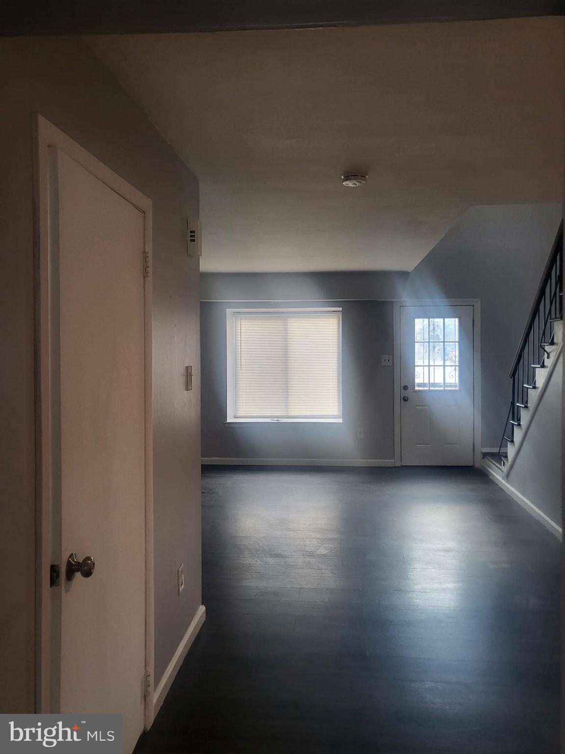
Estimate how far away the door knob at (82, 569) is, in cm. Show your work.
Edge pixels: (65, 567), (95, 567)
Real size ~ 8.1 cm
Size in pixels = 95 - 65 = 30 px
Focal length ~ 570 px
Distance from the camera = focal length * real size / size in pixels = 570 * 8.1 / 30 = 153.9 cm
